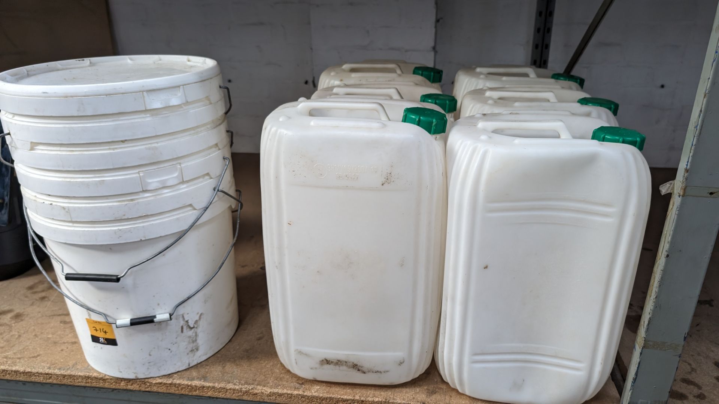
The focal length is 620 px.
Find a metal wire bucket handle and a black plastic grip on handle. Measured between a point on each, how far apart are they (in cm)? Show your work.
Metal wire bucket handle: at (143, 318), depth: about 98.9 cm
Black plastic grip on handle: at (93, 277), depth: about 94.8 cm
Difference across the image: about 9.6 cm
Depth difference = 98.9 - 94.8 = 4.1 cm
Total distance = sqrt(difference across the image^2 + depth difference^2) = sqrt(9.6^2 + 4.1^2) = 10.4 cm
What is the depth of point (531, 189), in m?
0.832
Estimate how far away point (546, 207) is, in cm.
84.6
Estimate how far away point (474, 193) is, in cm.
83.7
